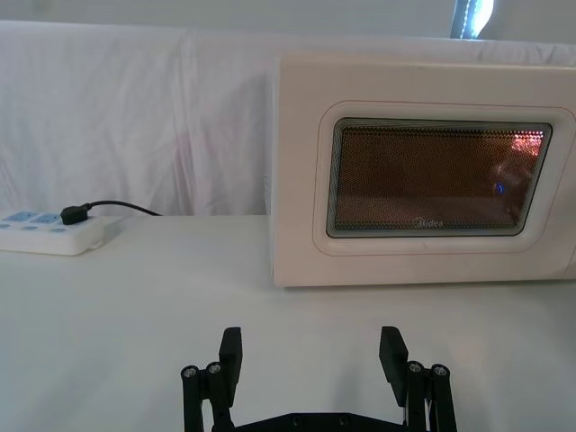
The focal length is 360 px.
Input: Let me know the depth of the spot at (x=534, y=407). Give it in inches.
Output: 10.6 inches
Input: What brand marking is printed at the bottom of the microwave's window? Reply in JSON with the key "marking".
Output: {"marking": "Midea"}
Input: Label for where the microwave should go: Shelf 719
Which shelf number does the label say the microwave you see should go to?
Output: Shelf 719
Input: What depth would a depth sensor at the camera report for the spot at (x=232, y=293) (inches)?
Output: 15.7 inches
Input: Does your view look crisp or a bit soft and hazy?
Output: A bit soft and hazy
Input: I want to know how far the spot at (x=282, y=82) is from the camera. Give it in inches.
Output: 12.0 inches
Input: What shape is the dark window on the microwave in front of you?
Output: Rectangular with rounded corners
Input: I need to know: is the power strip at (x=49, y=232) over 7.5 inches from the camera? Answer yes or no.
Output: Yes
